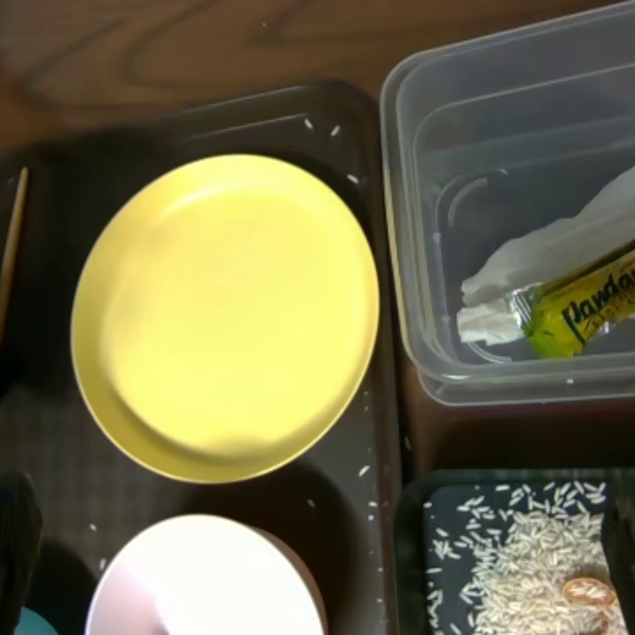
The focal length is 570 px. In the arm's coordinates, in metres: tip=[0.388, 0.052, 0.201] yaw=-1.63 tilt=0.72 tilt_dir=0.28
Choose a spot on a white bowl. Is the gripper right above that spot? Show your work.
White bowl: pixel (203, 579)
Where the gripper would land: (433, 480)
Error right in the picture: about -0.123 m
Error up in the picture: about -0.053 m
Picture right, in the arm's axes = (cos(yaw), sin(yaw)) = (cos(-1.63), sin(-1.63)) = (-0.059, -0.998)
Picture up, in the arm's axes = (-sin(yaw), cos(yaw)) = (0.998, -0.059)
Move = error right * picture right + error up * picture up = -0.123 * (-0.059, -0.998) + (-0.053) * (0.998, -0.059) = (-0.046, 0.126) m
New position = tip + move = (0.388, 0.052) + (-0.046, 0.126) = (0.342, 0.178) m
Distance to move = sqrt((-0.046)^2 + 0.126^2) = 0.134 m
Lined up (within 0.02 m)? 0.134 >= 0.02, so no
